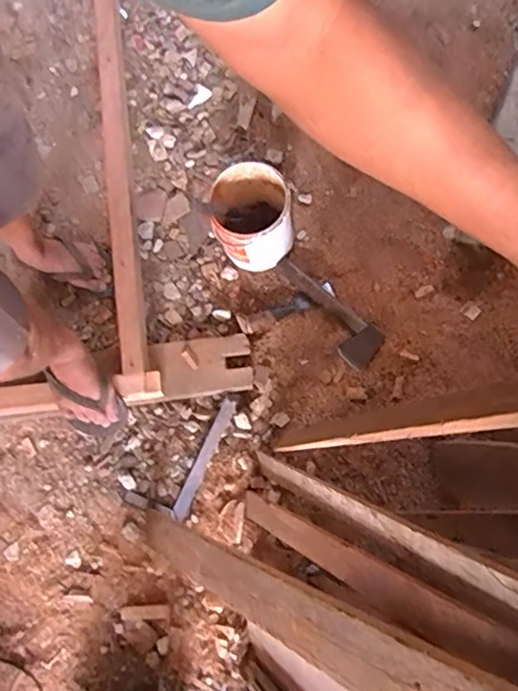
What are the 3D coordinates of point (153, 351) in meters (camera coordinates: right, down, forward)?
(-0.245, 0.014, 1.270)

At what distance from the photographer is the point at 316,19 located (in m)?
0.36

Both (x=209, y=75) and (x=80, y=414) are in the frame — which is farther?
(x=209, y=75)

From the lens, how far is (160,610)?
1.16 meters

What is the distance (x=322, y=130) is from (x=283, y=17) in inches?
3.38

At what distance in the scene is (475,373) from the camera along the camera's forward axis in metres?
1.21

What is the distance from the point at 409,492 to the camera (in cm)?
118.5

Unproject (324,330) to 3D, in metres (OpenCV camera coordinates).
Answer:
(0.156, -0.036, 1.294)

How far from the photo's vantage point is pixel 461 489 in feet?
3.70

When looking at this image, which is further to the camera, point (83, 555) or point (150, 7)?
point (150, 7)

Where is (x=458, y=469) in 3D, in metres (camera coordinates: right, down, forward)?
(0.413, 0.257, 1.134)

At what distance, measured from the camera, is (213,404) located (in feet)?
4.19

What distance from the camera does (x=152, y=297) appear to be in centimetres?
132.8

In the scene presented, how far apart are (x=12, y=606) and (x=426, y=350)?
1053mm

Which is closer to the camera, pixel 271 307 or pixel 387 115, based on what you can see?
pixel 387 115

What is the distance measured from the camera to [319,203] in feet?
4.45

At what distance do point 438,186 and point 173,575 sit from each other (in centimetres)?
104.8

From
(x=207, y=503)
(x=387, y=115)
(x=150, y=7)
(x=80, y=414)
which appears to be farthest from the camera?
(x=150, y=7)

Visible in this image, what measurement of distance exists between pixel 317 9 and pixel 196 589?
1.12 m

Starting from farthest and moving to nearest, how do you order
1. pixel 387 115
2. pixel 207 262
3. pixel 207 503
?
pixel 207 262, pixel 207 503, pixel 387 115

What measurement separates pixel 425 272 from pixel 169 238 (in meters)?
0.62

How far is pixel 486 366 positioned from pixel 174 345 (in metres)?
0.70

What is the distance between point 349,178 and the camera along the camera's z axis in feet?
4.38
